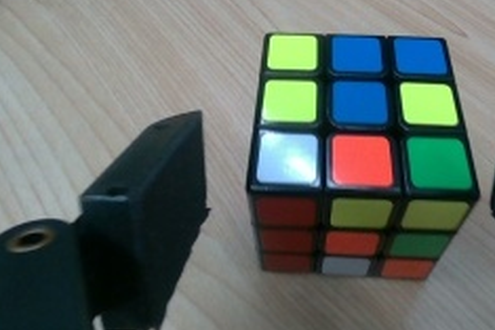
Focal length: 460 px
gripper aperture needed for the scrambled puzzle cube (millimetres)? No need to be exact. around 54 millimeters
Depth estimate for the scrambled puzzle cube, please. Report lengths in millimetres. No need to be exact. around 107 millimeters
